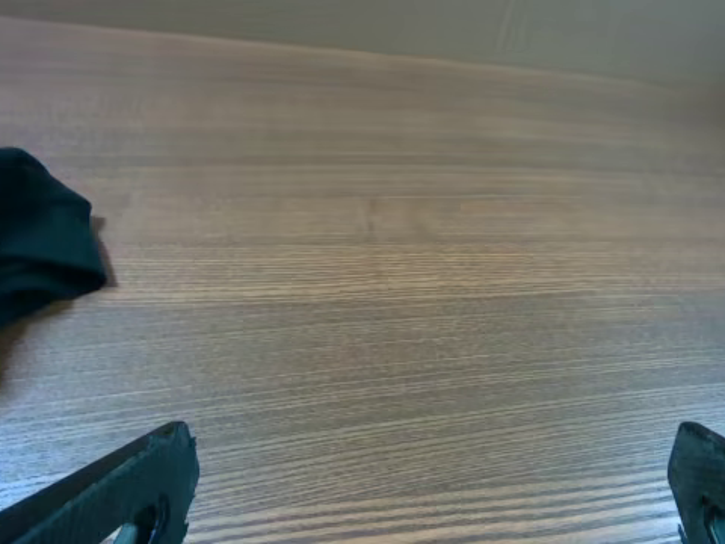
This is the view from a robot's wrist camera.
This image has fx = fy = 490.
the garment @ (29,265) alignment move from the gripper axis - left: 20.6cm, down: 3.2cm
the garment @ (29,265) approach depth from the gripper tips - 15.0cm
